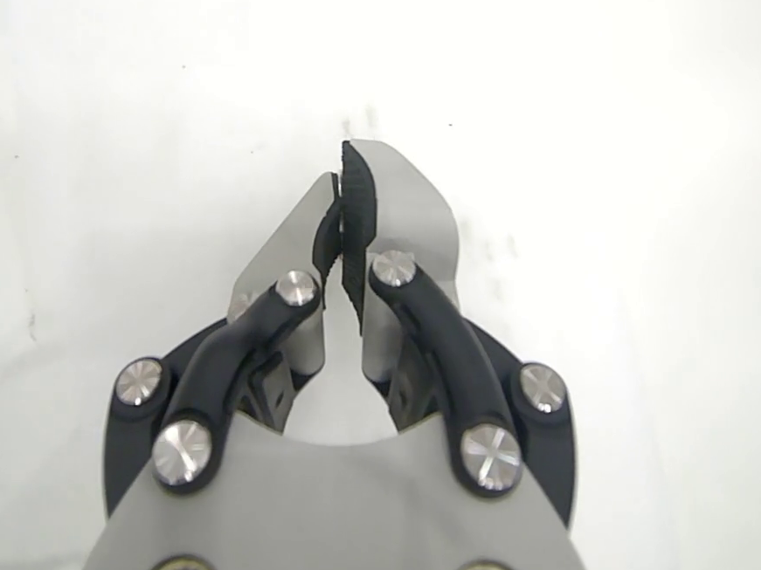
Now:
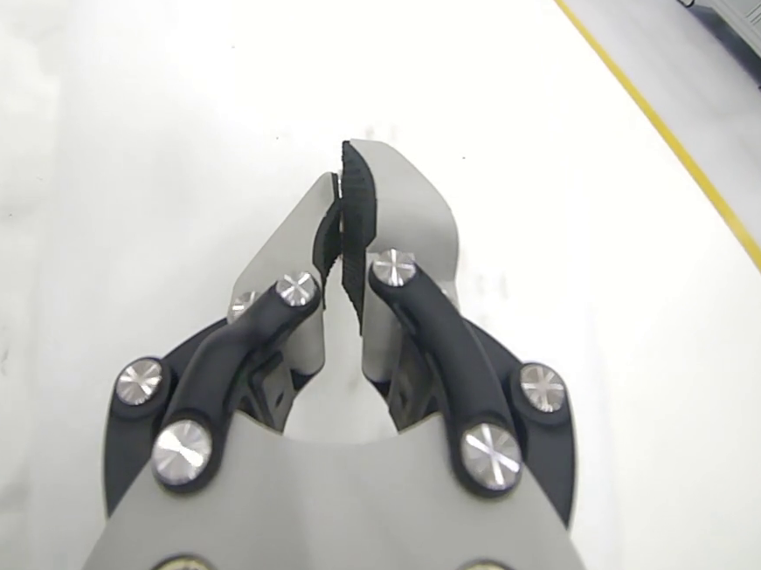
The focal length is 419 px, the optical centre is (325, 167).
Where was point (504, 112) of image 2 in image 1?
[650, 21]
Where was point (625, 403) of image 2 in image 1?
[702, 412]
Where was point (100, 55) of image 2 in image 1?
out of view
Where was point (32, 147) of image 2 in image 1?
[30, 83]
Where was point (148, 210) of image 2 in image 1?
[173, 170]
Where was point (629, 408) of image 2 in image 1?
[705, 416]
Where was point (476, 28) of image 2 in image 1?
out of view
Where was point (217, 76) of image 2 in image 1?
out of view
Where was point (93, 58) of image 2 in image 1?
out of view
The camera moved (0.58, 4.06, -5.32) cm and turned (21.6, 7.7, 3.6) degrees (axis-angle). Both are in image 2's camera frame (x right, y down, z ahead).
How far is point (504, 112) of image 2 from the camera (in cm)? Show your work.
In image 1: (650, 21)
Lens distortion: too large to triangulate
Estimated depth ~ 29.0 cm
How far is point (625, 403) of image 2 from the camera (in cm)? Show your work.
In image 1: (702, 412)
Lens distortion: too large to triangulate
Estimated depth ~ 19.1 cm
